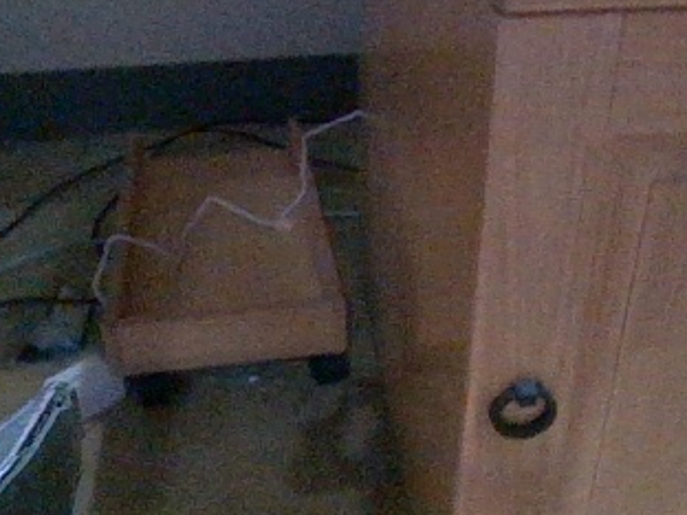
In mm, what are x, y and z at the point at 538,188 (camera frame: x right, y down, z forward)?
(97, -35, 435)

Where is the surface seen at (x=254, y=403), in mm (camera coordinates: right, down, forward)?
(-104, 171, 1039)

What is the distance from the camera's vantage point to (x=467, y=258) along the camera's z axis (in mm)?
475

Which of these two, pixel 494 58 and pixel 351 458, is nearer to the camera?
pixel 494 58

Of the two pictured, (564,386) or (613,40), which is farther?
(564,386)

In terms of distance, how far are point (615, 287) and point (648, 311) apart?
3.0 centimetres

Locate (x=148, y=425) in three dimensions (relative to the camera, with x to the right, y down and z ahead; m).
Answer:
(-0.223, 0.193, 1.018)

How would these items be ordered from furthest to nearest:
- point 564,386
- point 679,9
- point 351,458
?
1. point 351,458
2. point 564,386
3. point 679,9

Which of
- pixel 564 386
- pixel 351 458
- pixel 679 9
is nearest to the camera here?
pixel 679 9

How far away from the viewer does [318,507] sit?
89.8 centimetres

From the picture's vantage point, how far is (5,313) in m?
1.264

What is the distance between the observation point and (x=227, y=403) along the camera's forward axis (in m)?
1.041

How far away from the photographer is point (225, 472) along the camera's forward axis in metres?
0.951

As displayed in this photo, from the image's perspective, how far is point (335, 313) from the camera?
101.9 centimetres

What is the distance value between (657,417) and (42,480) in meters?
0.507

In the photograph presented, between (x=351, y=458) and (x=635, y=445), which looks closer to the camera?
(x=635, y=445)

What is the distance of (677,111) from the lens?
0.419 metres

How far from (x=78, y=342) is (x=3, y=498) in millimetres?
1168

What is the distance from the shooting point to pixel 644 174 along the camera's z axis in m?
0.437

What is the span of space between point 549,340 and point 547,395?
3.9 cm

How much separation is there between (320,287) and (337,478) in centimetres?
26.9

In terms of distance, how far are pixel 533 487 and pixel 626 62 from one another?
11.30 inches

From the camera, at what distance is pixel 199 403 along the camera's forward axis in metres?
1.043
